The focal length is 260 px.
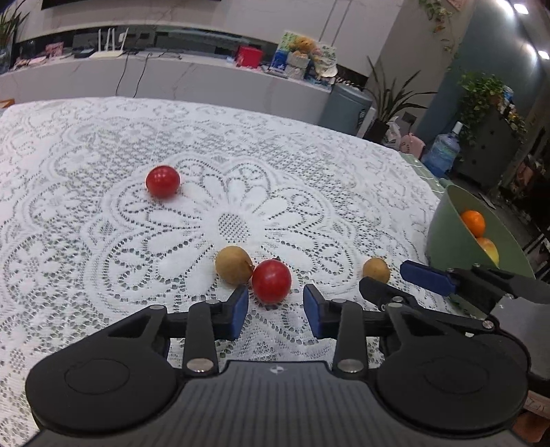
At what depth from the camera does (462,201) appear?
0.311 meters

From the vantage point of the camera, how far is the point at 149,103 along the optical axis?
1.205 feet

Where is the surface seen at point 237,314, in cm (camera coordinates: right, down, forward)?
(-1.8, 3.9, 11.3)

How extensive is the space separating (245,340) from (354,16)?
198.3 centimetres

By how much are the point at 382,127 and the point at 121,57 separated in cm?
183.3

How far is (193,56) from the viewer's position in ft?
4.016

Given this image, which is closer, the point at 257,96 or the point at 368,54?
the point at 257,96

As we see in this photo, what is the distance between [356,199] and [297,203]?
0.318 feet

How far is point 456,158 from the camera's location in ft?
6.689

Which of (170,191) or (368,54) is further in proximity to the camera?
(368,54)

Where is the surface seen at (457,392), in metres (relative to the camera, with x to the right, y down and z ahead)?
(0.043, 0.039, 0.040)

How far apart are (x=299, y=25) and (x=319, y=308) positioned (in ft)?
5.927

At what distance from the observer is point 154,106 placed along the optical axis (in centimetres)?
36.2

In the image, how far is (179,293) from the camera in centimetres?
16.6

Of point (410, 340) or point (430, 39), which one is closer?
point (410, 340)

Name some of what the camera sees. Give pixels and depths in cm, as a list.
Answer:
- brown fruit [234, 265]: 17.3 cm

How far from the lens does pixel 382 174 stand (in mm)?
432

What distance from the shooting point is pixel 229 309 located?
10.9 centimetres
